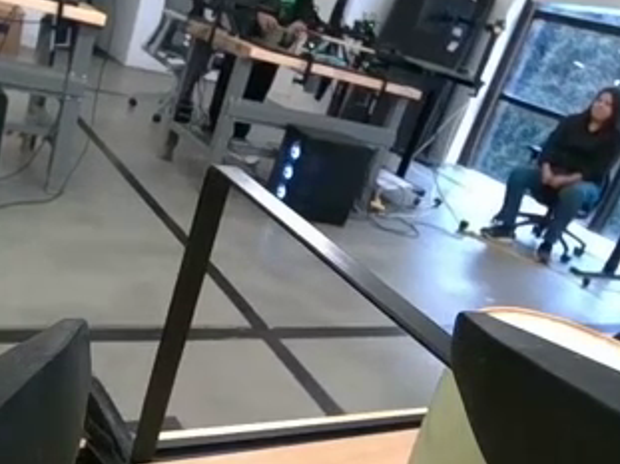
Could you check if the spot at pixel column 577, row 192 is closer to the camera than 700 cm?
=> Yes.
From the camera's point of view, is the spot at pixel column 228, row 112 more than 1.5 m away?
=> Yes.
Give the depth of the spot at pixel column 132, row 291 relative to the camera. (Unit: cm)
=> About 221.5 cm.
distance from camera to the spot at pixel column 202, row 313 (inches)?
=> About 88.2 in.
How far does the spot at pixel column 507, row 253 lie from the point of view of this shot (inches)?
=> About 167.3 in.
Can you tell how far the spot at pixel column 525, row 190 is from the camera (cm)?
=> About 426.1 cm.
